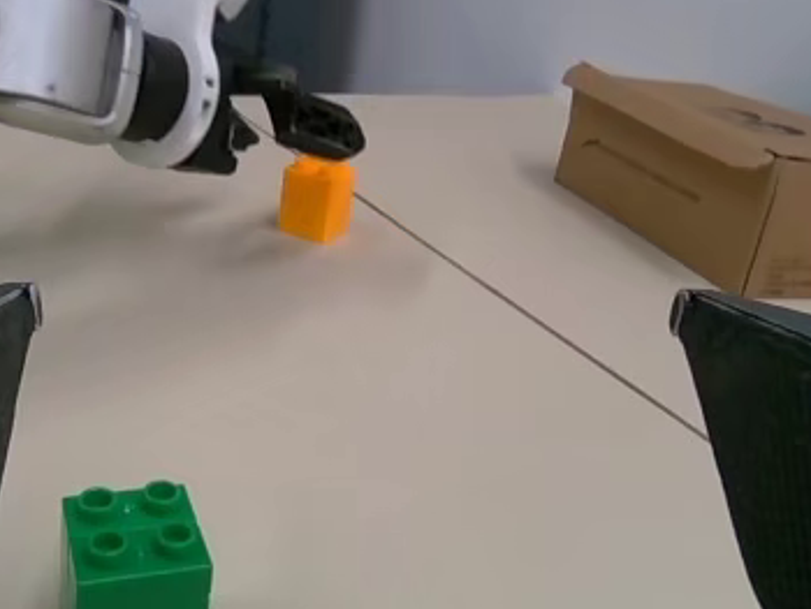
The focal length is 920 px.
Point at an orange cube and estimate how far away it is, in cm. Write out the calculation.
Position in the image: (316, 214)
Opposite edges: (284, 196), (350, 204)
Apparent span = √((350 − 284)² + (204 − 196)²) = 66 px
Physical span ≈ 3.7 cm
Distance = focal length × physical span / apparent span = 920 × 3.7 / 66 = 51.6 cm
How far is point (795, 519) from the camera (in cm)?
7.8
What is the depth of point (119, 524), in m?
0.213
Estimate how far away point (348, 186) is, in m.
0.501
